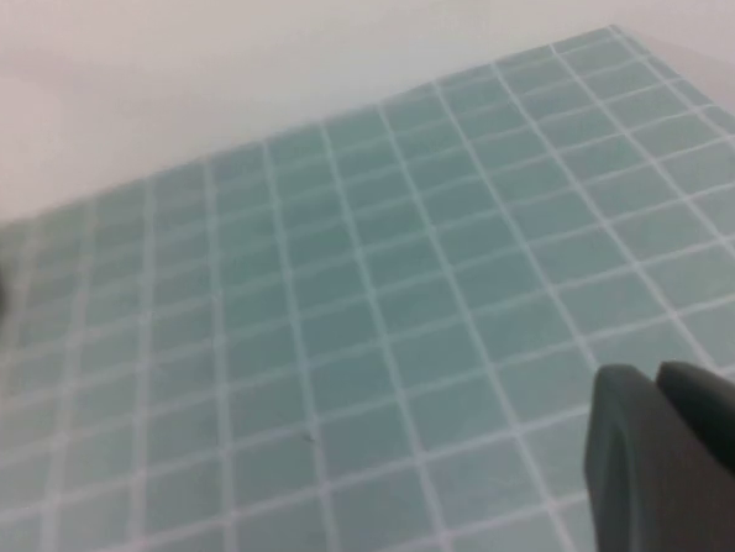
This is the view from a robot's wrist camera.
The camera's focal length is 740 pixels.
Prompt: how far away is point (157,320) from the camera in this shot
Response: 0.491 m.

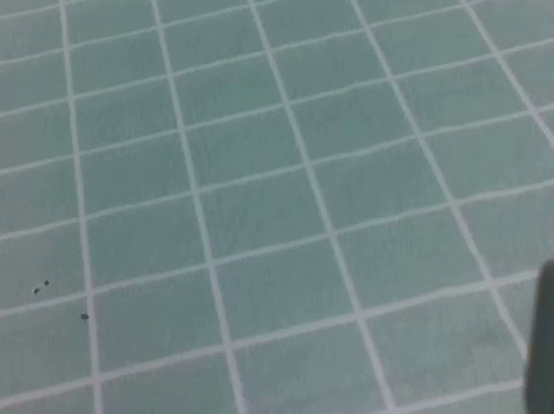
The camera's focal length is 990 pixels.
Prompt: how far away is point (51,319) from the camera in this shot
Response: 0.385 m.

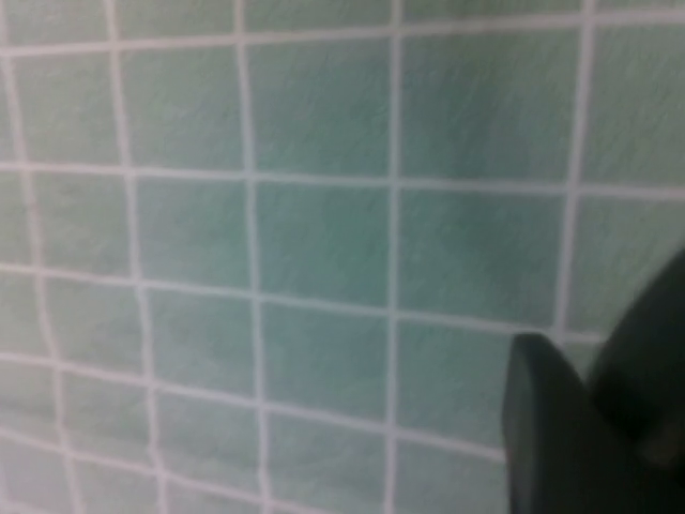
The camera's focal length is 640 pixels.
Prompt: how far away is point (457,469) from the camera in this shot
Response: 0.223 m.

